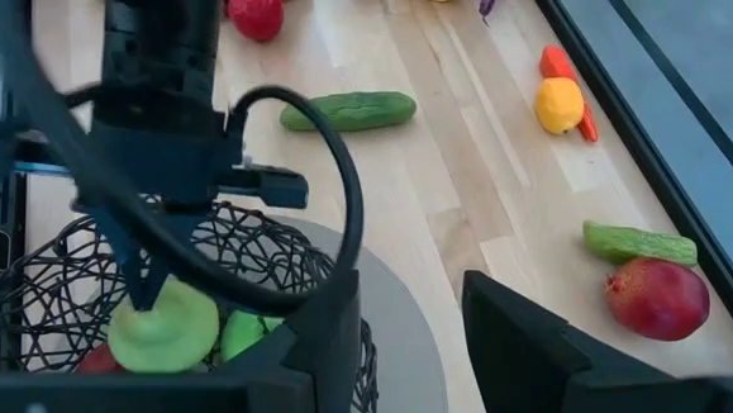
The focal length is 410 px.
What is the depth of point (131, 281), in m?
0.242
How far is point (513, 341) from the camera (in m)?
0.074
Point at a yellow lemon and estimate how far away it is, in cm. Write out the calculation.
Pixel: (558, 103)
Edges: (559, 77), (559, 133)
Apparent size = 133 - 77 = 56 px
True size ~ 7.1 cm
Distance = focal length * true size / apparent size = 410 * 7.1 / 56 = 52.0 cm
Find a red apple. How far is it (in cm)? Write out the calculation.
Pixel: (656, 293)
Edges: (648, 336), (666, 261)
Apparent size = sqrt((666 - 648)**2 + (336 - 261)**2) = 77 px
True size ~ 7.4 cm
Distance = focal length * true size / apparent size = 410 * 7.4 / 77 = 39.4 cm
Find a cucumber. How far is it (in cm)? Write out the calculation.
Pixel: (617, 242)
Edges: (584, 239), (696, 257)
Apparent size = sqrt((696 - 584)**2 + (257 - 239)**2) = 113 px
True size ~ 11.7 cm
Distance = focal length * true size / apparent size = 410 * 11.7 / 113 = 42.5 cm
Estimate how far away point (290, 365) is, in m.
0.061
